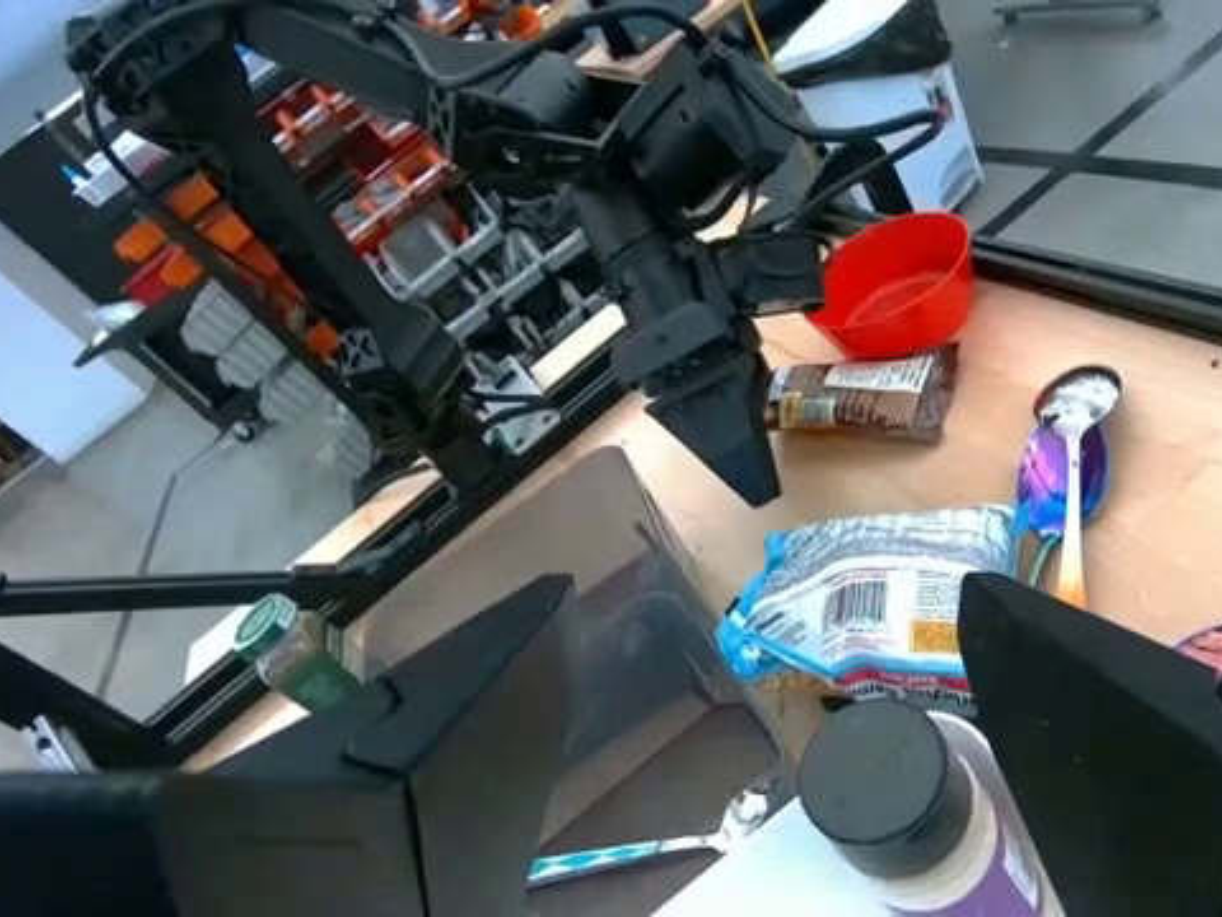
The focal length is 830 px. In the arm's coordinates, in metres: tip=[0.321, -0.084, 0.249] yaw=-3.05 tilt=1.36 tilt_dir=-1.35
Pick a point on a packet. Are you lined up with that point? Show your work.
Packet: pixel (843, 620)
Going straight down, the gripper lands: below the picture
Offset right in the picture ≈ -0.047 m
Offset up in the picture ≈ 0.171 m
Picture right, in the arm's axes = (cos(yaw), sin(yaw)) = (cos(-3.05), sin(-3.05)) = (-0.996, -0.091)
Picture up, in the arm's axes = (-sin(yaw), cos(yaw)) = (0.091, -0.996)
Move = offset right × picture right + offset up × picture up = -0.047 × (-0.996, -0.091) + 0.171 × (0.091, -0.996) = (0.062, -0.166) m
Goal = tip + move = (0.321, -0.084) + (0.062, -0.166) = (0.383, -0.250) m
Distance to move = √(0.062² + (-0.166)²) = 0.177 m
Lined up (within 0.02 m)? 0.177 ≥ 0.02, so no
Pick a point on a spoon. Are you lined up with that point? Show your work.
Spoon: pixel (1075, 403)
Going straight down, the gripper lands: below the picture
Offset right in the picture ≈ 0.087 m
Offset up in the picture ≈ 0.282 m
Picture right, in the arm's axes = (cos(yaw), sin(yaw)) = (cos(-3.05), sin(-3.05)) = (-0.996, -0.091)
Picture up, in the arm's axes = (-sin(yaw), cos(yaw)) = (0.091, -0.996)
Move = offset right × picture right + offset up × picture up = 0.087 × (-0.996, -0.091) + 0.282 × (0.091, -0.996) = (-0.061, -0.289) m
Goal = tip + move = (0.321, -0.084) + (-0.061, -0.289) = (0.260, -0.373) m
Distance to move = √((-0.061)² + (-0.289)²) = 0.295 m
Lined up (within 0.02 m)? 0.295 ≥ 0.02, so no
